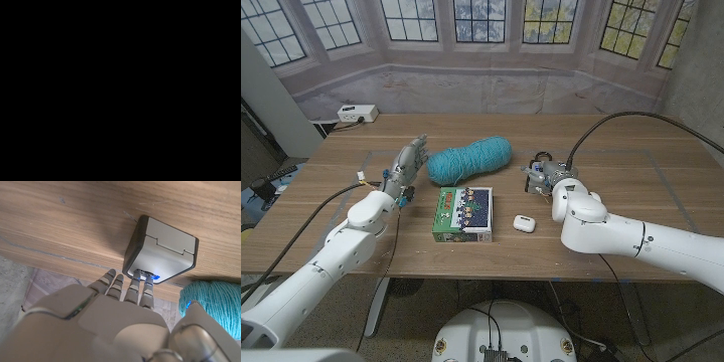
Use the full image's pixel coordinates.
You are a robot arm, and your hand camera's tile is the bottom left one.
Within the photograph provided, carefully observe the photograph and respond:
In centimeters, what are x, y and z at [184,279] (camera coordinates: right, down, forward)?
(16.8, 2.0, 27.1)

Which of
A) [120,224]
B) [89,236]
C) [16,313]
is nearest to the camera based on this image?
[120,224]

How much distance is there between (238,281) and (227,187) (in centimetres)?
21.4

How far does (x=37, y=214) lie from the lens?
21.2cm

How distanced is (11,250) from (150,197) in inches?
20.91

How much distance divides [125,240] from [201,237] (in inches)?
4.57

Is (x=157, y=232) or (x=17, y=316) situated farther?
(x=17, y=316)

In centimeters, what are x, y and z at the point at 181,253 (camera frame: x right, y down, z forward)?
(7.4, -2.1, 12.7)

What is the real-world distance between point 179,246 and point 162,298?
18.58 inches

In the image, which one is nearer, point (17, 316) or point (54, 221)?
point (54, 221)

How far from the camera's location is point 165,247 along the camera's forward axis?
12.6 cm

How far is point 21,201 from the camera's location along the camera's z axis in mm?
195

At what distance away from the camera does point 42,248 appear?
1.159ft

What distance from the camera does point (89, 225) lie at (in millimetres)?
193

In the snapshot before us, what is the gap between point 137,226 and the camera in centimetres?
15.0

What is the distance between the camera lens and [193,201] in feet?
0.342

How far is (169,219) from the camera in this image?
13.1 centimetres

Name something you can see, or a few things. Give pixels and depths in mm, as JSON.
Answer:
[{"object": "lock", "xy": [161, 250], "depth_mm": 124}]
